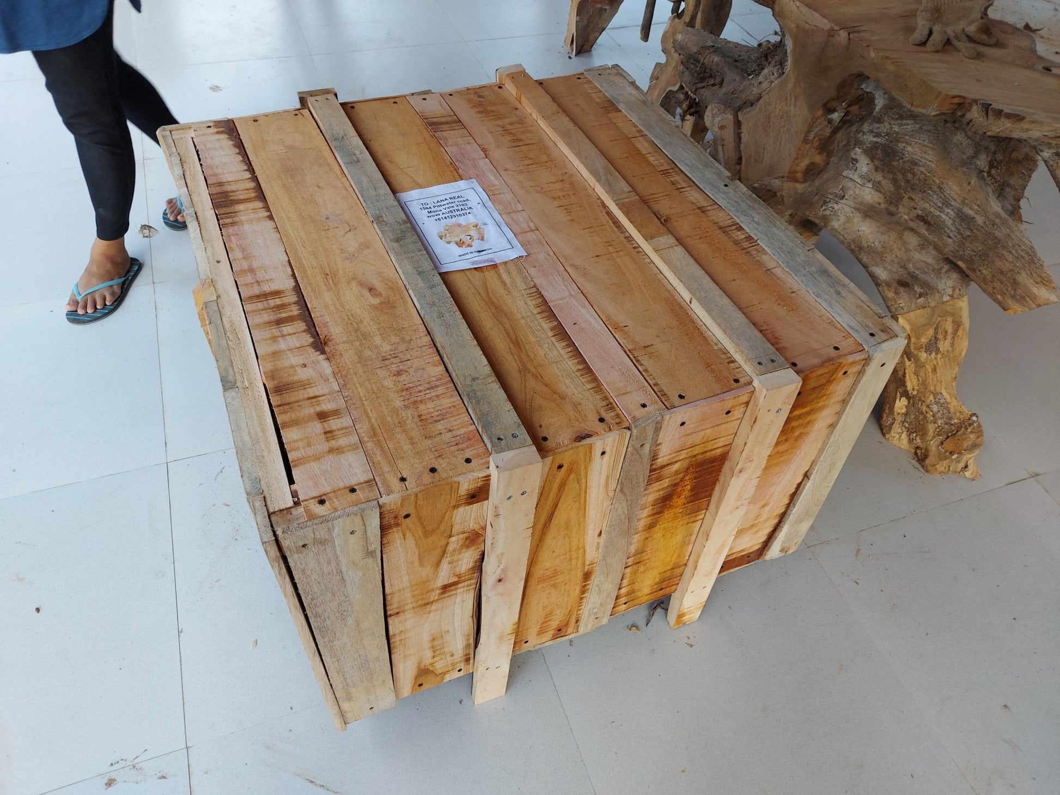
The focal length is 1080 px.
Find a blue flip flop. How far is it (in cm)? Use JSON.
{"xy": [108, 307], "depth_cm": 227.8}
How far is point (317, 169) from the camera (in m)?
1.77
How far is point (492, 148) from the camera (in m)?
1.85
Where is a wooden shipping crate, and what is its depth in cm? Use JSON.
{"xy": [506, 375], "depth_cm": 148.8}
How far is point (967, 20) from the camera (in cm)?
176.5
